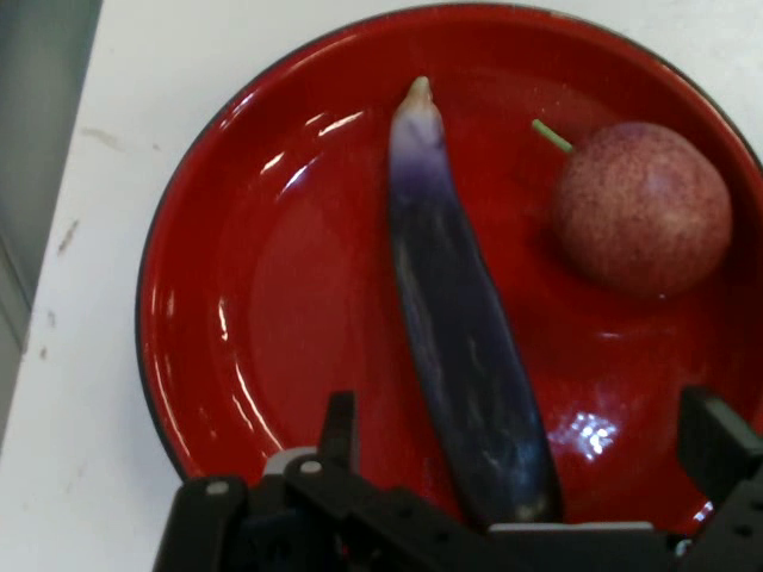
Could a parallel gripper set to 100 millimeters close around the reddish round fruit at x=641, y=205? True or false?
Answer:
true
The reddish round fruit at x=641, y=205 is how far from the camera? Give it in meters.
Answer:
About 0.243 meters.
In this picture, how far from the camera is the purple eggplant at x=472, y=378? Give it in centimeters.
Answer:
Around 24.6 centimeters.
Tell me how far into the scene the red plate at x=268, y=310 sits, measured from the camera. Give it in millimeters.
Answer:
The depth is 310 millimeters.
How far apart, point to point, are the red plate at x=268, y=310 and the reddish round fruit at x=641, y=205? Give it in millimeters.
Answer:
That's roughly 156 millimeters.
